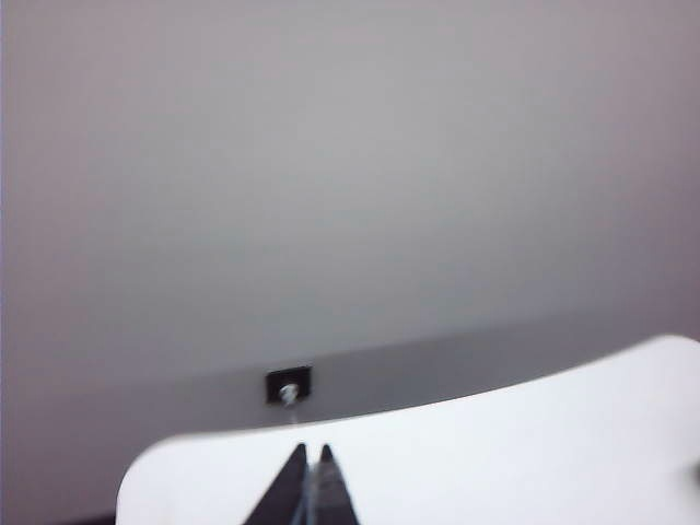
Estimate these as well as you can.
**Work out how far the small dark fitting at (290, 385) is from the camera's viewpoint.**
I'd say 37.8 in.

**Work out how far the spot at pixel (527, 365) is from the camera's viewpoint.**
I'd say 43.7 in.

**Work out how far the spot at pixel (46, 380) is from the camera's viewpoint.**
I'd say 32.3 in.

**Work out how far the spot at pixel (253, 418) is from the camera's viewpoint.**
I'd say 38.8 in.

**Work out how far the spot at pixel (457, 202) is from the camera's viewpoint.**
I'd say 32.5 in.

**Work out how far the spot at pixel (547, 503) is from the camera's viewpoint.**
I'd say 18.5 in.

